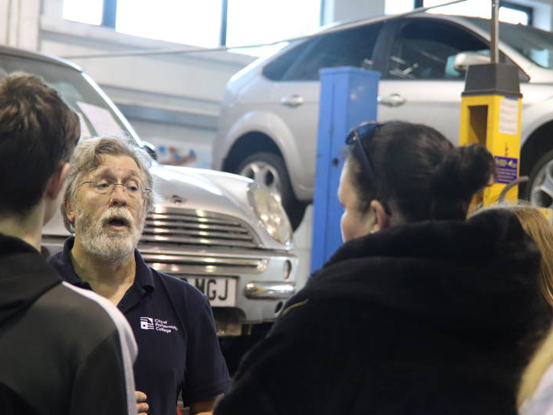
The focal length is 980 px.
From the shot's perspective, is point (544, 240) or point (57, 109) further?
point (544, 240)

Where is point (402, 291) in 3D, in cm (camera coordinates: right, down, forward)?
(20, 13, 153)

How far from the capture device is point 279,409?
5.13ft

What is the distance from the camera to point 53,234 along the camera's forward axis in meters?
3.91

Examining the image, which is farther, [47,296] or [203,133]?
[203,133]

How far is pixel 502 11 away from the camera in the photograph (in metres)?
13.4

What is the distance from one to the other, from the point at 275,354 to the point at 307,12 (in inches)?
402

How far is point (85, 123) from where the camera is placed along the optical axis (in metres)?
4.64

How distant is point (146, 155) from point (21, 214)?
1.42 meters

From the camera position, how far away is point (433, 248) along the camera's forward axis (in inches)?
62.3

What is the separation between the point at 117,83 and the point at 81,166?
7.17m

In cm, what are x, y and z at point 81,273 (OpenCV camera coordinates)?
(-52, 17, 260)

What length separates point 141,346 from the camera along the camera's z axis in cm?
242

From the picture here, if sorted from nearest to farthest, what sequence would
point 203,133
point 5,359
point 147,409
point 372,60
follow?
1. point 5,359
2. point 147,409
3. point 372,60
4. point 203,133

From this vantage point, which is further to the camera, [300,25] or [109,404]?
[300,25]

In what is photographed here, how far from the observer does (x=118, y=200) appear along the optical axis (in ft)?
8.76

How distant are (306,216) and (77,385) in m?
8.93

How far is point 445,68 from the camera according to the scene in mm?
6595

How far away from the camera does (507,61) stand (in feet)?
20.8

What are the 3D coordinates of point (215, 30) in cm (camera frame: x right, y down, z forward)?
(-68, -199, 1100)

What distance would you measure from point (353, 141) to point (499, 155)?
3.59 meters

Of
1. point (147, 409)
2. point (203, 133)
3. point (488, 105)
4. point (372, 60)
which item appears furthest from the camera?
point (203, 133)

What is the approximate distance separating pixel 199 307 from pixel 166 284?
0.35 ft
